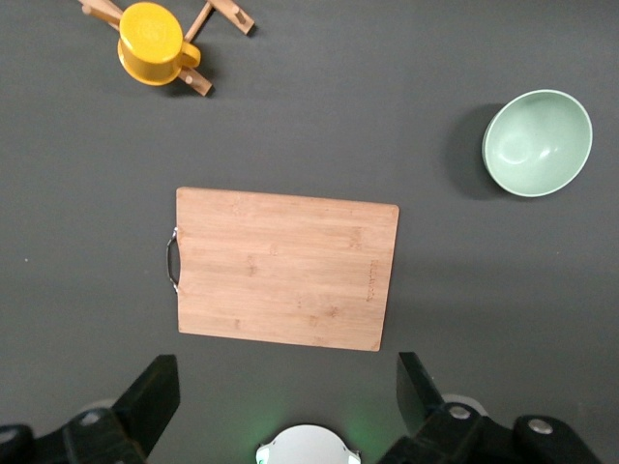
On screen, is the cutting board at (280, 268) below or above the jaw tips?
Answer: above
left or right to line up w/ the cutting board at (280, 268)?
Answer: left
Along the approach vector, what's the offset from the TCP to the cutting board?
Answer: 41.1 cm
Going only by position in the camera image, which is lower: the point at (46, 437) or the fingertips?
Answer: the point at (46, 437)
